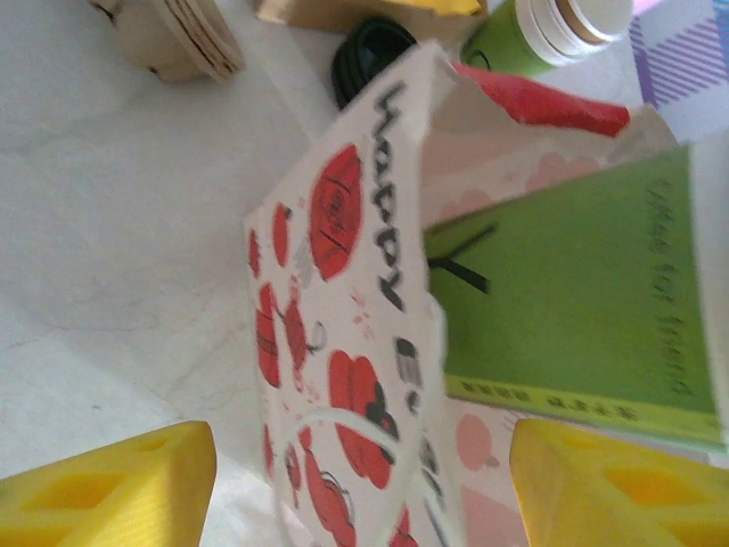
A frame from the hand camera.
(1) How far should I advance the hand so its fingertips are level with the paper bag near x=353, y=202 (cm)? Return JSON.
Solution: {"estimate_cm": 8.0}
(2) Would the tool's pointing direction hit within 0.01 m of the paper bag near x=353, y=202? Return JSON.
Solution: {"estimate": false}
